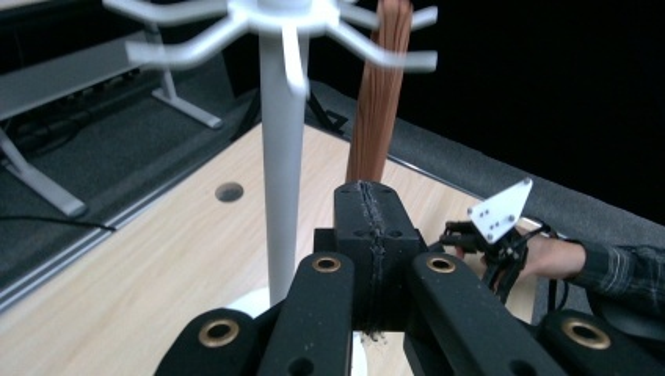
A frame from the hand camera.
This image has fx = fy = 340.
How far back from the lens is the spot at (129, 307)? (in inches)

Maybe 17.7 in.

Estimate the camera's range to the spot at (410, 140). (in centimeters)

The depth is 176.4 cm.

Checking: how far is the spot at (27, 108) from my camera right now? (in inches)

54.8 in, roughly.

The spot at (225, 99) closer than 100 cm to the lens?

no

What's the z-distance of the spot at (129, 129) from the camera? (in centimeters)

Around 173.2 cm.

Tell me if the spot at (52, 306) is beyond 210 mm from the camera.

yes

